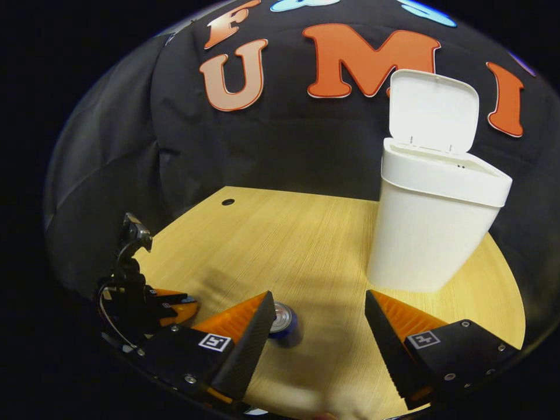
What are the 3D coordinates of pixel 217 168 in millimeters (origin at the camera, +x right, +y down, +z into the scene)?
(-247, -182, 689)

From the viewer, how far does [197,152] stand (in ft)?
2.140

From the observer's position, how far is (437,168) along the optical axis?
0.139m

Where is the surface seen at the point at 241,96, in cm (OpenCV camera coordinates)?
(-13.2, -37.5, 45.1)

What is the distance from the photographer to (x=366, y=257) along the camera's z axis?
1.144 ft

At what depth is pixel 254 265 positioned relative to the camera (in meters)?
0.372

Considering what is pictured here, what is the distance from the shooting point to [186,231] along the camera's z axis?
0.496 metres

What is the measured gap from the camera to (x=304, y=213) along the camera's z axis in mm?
513

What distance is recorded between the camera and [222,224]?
1.657ft

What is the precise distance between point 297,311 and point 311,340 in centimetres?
6.4

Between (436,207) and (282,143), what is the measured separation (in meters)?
0.451

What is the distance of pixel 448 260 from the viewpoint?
0.185 metres

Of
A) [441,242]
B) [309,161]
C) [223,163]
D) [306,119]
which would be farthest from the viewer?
[223,163]

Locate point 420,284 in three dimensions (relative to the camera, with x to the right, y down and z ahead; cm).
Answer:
(24.0, 15.2, 23.4)

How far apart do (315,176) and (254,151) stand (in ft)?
0.712

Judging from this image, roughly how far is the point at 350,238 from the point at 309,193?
0.246 meters

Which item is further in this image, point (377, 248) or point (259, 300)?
point (377, 248)

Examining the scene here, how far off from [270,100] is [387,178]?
41.3 centimetres

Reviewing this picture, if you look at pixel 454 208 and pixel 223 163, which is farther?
pixel 223 163

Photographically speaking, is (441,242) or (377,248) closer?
(441,242)

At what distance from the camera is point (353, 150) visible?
438 mm

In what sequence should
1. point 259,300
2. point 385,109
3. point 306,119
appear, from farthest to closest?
point 306,119, point 385,109, point 259,300

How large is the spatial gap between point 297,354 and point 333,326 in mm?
80
